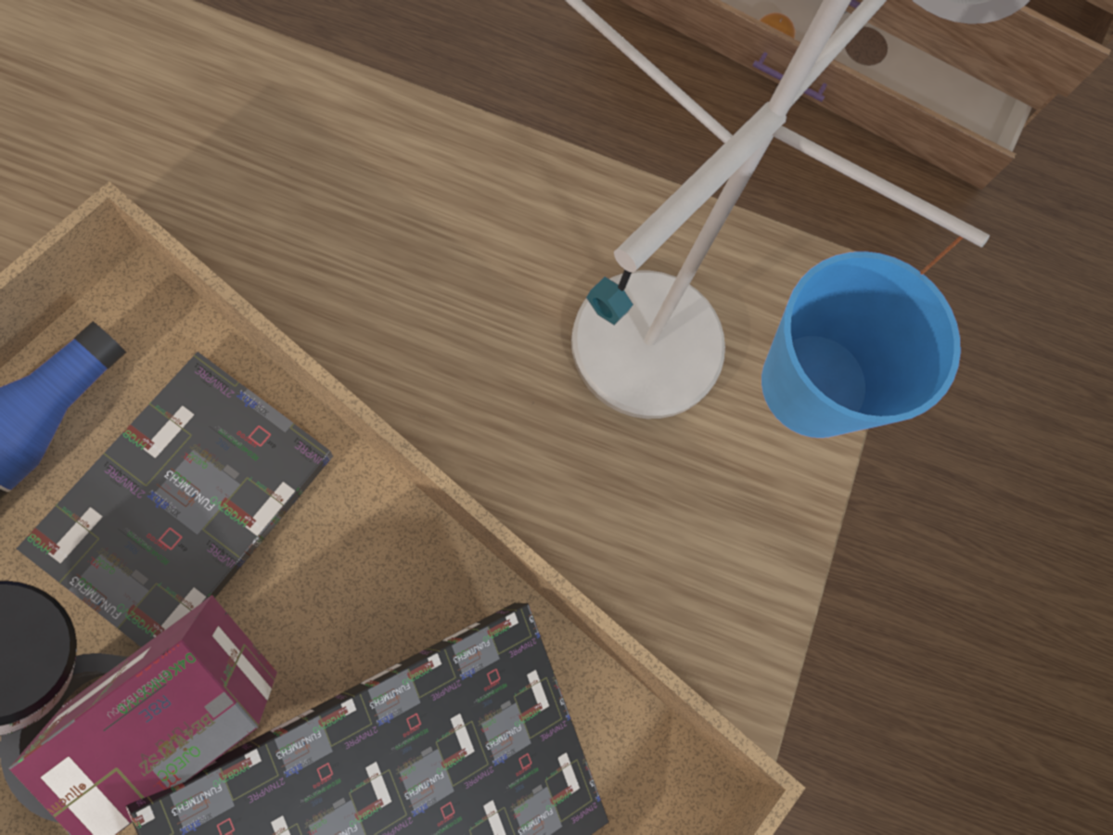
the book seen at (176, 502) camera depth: 66.0 centimetres
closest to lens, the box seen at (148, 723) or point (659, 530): The box seen at (148, 723)
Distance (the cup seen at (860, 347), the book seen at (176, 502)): 45.2 centimetres
